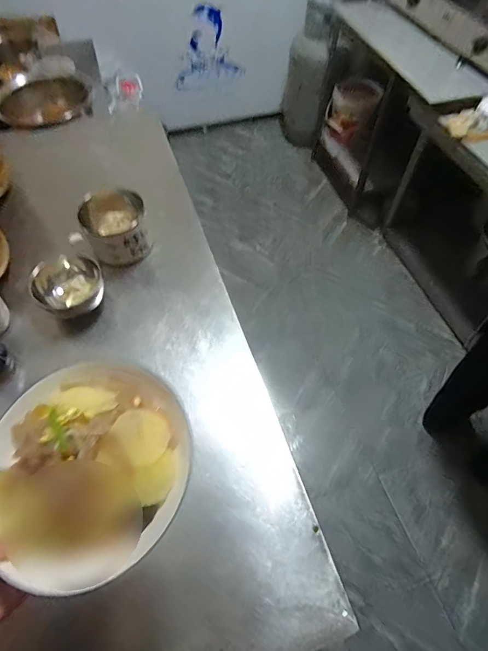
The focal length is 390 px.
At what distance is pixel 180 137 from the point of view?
2359mm

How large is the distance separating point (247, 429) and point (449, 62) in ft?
5.133

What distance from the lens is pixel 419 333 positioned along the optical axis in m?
1.670

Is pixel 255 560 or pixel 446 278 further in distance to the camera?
pixel 446 278

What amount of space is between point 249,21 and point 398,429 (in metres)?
2.056

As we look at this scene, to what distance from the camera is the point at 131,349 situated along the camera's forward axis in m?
0.727

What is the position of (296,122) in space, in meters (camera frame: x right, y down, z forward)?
(0.291, -1.132, 2.198)

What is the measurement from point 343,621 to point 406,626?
872 mm

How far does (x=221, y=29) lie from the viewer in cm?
198.7

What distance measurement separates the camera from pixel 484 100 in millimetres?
1329

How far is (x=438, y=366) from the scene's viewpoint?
1556mm

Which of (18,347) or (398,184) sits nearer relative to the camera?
(18,347)

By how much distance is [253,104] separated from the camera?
229.6 centimetres

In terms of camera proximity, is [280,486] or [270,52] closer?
[280,486]

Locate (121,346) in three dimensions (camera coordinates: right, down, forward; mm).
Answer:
(-228, 38, 737)

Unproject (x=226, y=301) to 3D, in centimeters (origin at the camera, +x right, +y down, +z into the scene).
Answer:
(-3.4, -4.9, 78.8)

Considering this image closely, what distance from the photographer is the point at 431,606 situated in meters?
1.174

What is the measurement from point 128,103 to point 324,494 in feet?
6.007

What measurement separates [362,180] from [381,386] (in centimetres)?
98.7

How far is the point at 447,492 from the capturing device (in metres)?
1.329

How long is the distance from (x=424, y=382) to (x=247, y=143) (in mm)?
1684

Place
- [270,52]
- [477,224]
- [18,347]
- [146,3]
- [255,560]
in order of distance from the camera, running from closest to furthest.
1. [255,560]
2. [18,347]
3. [477,224]
4. [146,3]
5. [270,52]

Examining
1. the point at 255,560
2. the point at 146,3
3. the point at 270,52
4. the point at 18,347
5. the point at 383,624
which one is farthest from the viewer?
the point at 270,52
